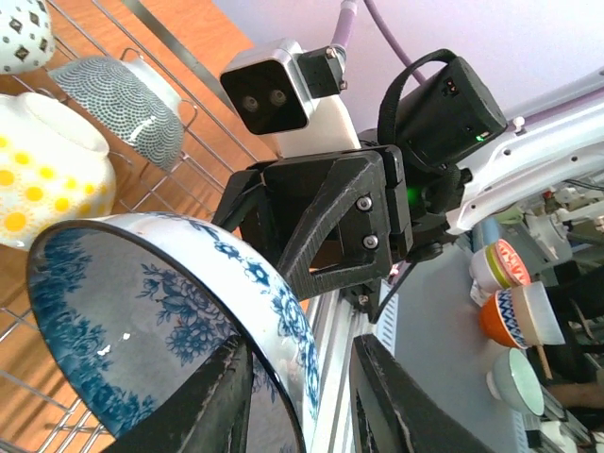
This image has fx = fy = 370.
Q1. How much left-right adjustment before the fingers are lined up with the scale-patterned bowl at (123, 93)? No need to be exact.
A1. left 136 millimeters

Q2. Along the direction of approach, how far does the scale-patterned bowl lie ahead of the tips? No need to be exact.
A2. 216 millimeters

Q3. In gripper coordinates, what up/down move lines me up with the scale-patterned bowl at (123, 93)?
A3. up 40 millimeters

